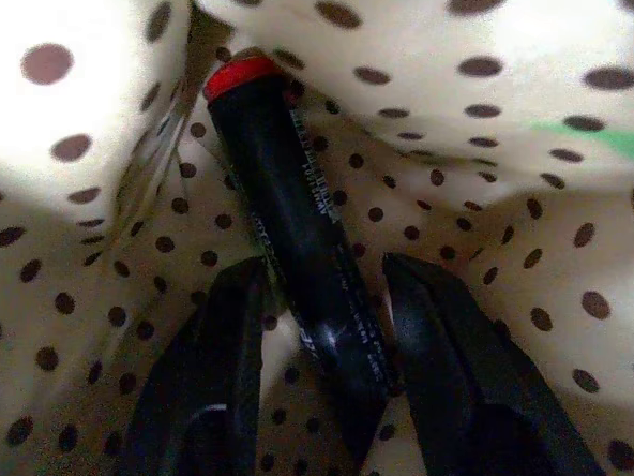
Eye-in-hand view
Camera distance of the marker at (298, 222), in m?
Looks like 0.101 meters.
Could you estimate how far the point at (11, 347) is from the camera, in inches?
Roughly 2.8 inches from the viewpoint.
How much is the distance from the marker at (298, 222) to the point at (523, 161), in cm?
Just about 4.9 centimeters.
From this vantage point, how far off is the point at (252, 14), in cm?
Around 6.3 centimeters.
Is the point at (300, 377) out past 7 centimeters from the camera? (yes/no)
Yes.
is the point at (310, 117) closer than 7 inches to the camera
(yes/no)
Yes.
